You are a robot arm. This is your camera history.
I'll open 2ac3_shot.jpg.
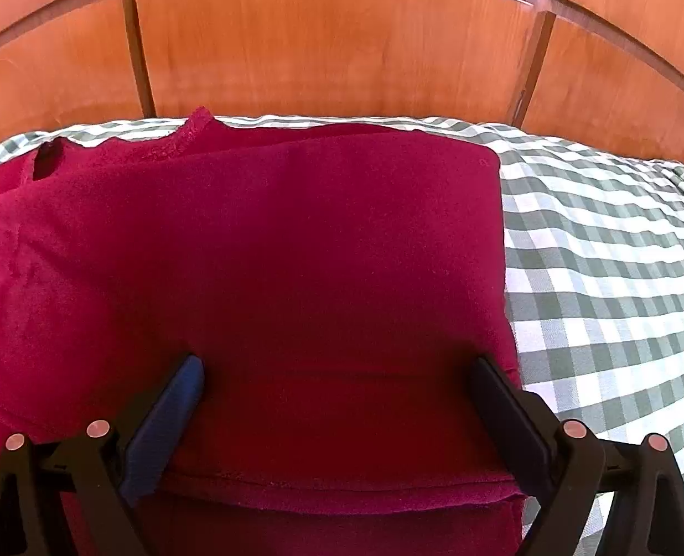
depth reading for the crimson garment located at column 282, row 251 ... 5 inches
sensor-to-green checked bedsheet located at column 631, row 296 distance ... 6 inches
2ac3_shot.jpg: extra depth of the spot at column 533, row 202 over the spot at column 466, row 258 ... 2 inches
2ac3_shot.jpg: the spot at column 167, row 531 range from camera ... 3 inches
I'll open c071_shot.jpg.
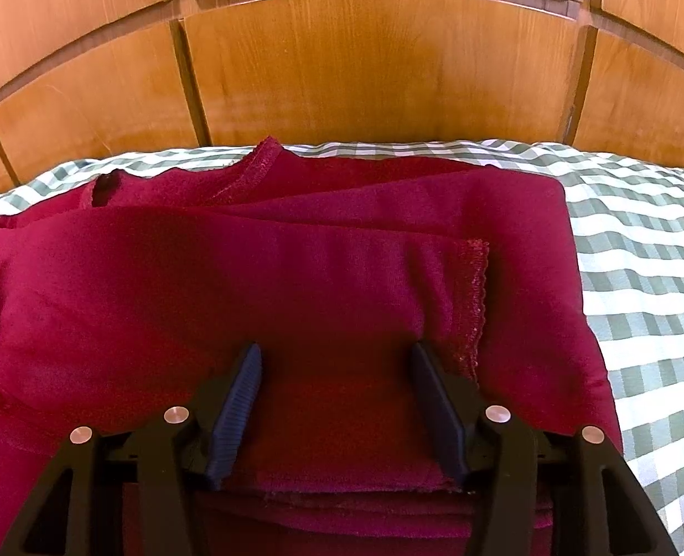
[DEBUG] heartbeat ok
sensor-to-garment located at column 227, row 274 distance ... 5 inches
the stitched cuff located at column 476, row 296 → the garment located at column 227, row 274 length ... 4 inches
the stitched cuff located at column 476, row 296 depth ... 5 inches
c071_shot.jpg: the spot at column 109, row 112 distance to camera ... 12 inches
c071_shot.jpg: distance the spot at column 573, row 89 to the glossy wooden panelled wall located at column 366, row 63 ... 9 inches
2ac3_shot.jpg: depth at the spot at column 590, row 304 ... 6 inches
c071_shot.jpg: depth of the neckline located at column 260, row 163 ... 7 inches
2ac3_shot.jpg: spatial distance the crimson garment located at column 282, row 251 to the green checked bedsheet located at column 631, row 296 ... 8 inches
